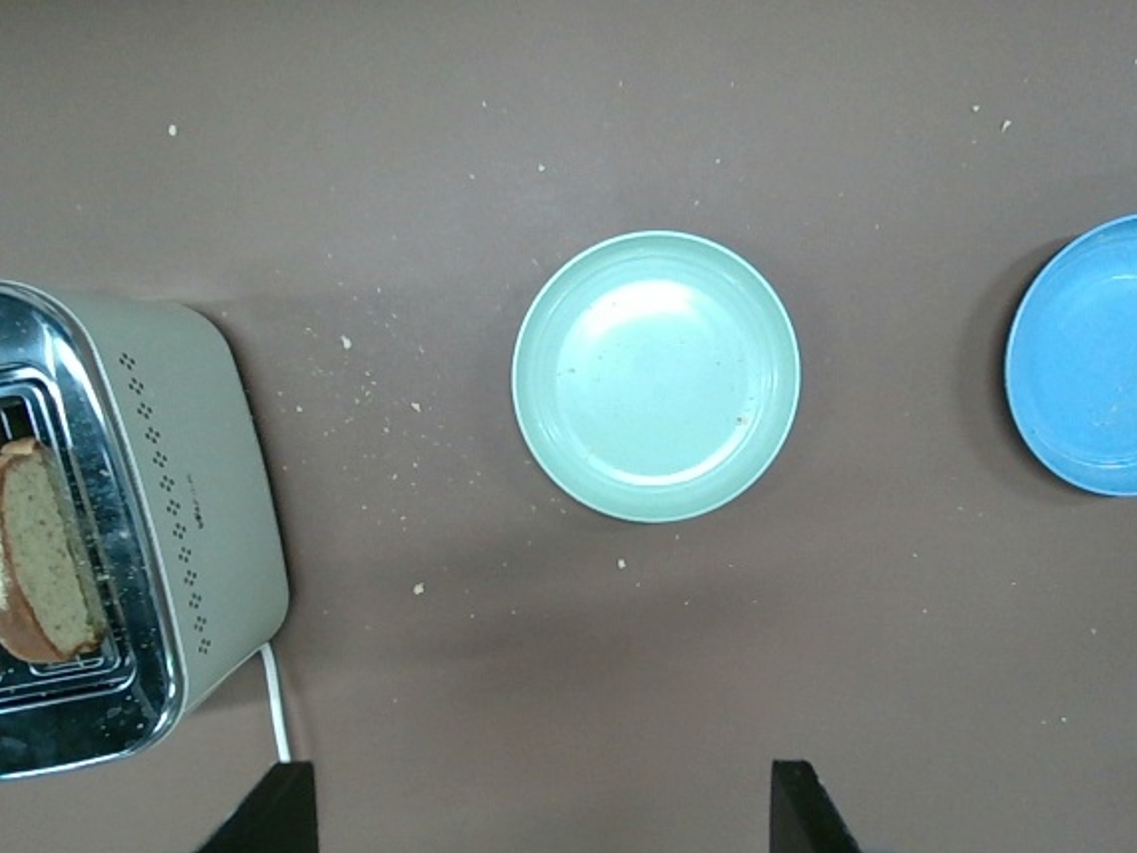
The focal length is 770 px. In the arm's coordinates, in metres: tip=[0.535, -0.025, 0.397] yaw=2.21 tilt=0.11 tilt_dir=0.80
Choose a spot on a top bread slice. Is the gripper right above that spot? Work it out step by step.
Top bread slice: pixel (20, 537)
Spot straight below the gripper: (570, 470)
Gap right in the picture ≈ -0.242 m
Gap up in the picture ≈ 0.010 m, ignoring height (the point only appears below the landing spot because of the viewpoint)
Picture right, in the arm's axes = (cos(yaw), sin(yaw)) = (cos(2.21), sin(2.21)) = (-0.597, 0.803)
Picture up, in the arm's axes = (-sin(yaw), cos(yaw)) = (-0.803, -0.597)
Move = gap right × picture right + gap up × picture up = -0.242 × (-0.597, 0.803) + 0.010 × (-0.803, -0.597) = (0.136, -0.200) m
New position = tip + move = (0.535, -0.025) + (0.136, -0.200) = (0.671, -0.225) m
Distance to move = √(0.136² + (-0.200)²) = 0.242 m
Lined up (within 0.02 m)? 0.242 ≥ 0.02, so no
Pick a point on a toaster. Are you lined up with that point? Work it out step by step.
Toaster: pixel (126, 386)
Spot straight below the gripper: (570, 470)
Gap right in the picture ≈ -0.221 m
Gap up in the picture ≈ 0.072 m
Picture right, in the arm's axes = (cos(yaw), sin(yaw)) = (cos(2.21), sin(2.21)) = (-0.597, 0.803)
Picture up, in the arm's axes = (-sin(yaw), cos(yaw)) = (-0.803, -0.597)
Move = gap right × picture right + gap up × picture up = -0.221 × (-0.597, 0.803) + 0.072 × (-0.803, -0.597) = (0.074, -0.220) m
New position = tip + move = (0.535, -0.025) + (0.074, -0.220) = (0.609, -0.245) m
Distance to move = √(0.074² + (-0.220)²) = 0.232 m
Lined up (within 0.02 m)? 0.232 ≥ 0.02, so no
